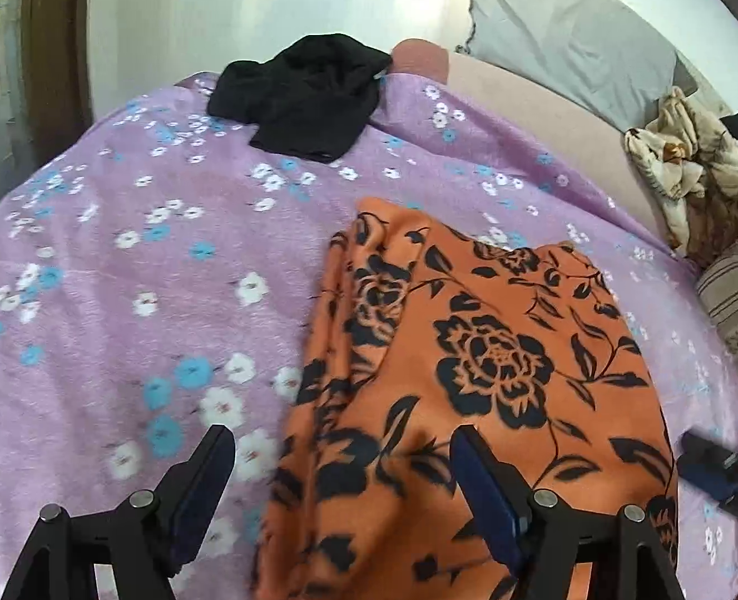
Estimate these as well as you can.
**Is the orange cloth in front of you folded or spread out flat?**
It's folded.

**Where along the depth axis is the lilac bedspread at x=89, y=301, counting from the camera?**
0.178 m

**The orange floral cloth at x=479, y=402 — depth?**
0.147 m

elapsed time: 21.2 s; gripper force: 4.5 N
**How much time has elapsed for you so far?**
The elapsed time is 21.2 s.

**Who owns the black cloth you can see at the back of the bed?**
I can't tell who owns it from the photo.

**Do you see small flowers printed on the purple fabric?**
Yes, you can see them.

